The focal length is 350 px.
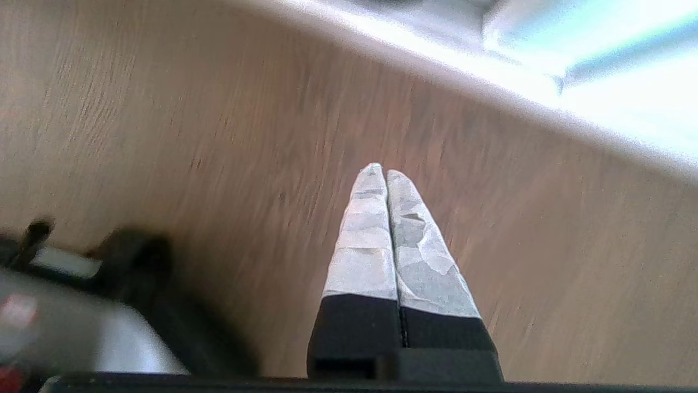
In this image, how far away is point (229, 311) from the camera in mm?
637

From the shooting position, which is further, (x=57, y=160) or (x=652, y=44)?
(x=57, y=160)

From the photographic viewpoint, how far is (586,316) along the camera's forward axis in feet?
2.06

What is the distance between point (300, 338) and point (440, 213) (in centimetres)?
33.8

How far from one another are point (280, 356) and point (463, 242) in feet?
1.29

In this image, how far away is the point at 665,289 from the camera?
24.23 inches

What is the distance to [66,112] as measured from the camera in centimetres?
59.0

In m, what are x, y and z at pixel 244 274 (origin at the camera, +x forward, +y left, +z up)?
(0.625, 0.189, -0.137)

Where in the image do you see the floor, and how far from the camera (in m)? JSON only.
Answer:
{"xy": [190, 136], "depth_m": 0.590}

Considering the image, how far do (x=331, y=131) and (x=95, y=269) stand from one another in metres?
0.37

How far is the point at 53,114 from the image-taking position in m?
0.59

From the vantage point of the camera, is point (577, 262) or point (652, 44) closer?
point (652, 44)

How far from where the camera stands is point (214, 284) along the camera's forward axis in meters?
0.63

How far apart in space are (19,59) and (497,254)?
86.9 centimetres

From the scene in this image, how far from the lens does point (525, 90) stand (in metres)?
0.49

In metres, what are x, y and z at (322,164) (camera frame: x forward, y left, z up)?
(0.590, 0.048, 0.055)

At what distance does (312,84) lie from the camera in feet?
1.87
